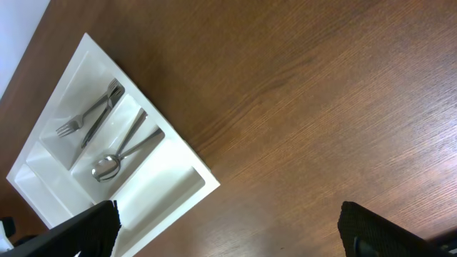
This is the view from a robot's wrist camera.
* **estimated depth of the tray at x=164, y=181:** 45.4 centimeters
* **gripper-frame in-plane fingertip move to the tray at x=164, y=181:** left: 12.3 centimeters; down: 21.3 centimeters
